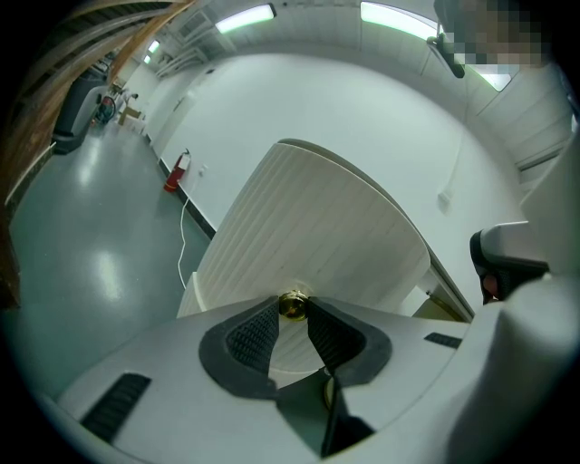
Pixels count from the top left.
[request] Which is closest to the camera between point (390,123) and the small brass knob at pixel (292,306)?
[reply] the small brass knob at pixel (292,306)
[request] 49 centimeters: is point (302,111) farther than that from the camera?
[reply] yes
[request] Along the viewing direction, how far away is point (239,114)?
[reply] approximately 41.9 inches
